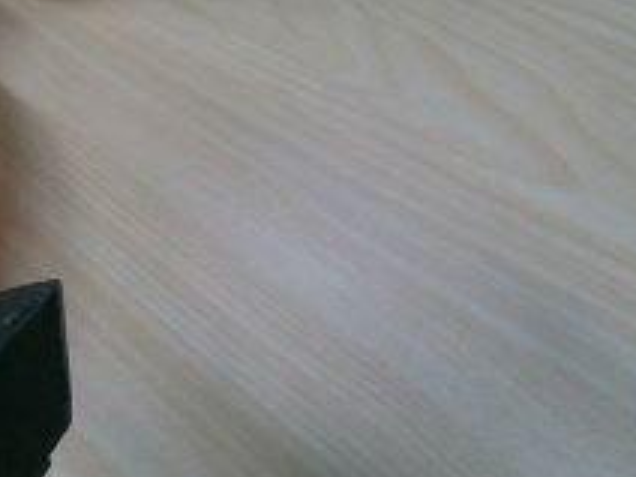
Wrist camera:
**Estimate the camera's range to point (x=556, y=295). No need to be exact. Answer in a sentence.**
That's 16 cm.

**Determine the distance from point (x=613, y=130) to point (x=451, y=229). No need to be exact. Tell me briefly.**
Close to 6 cm.

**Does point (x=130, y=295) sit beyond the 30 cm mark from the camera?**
no

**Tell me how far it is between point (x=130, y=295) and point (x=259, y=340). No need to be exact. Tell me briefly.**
~4 cm

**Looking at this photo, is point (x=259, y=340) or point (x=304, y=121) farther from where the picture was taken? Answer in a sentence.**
Point (x=304, y=121) sits farther back.

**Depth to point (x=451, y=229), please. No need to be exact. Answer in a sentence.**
I'd say 17 cm.

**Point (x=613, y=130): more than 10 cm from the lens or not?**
yes

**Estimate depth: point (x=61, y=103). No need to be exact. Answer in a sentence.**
I'd estimate 20 cm.

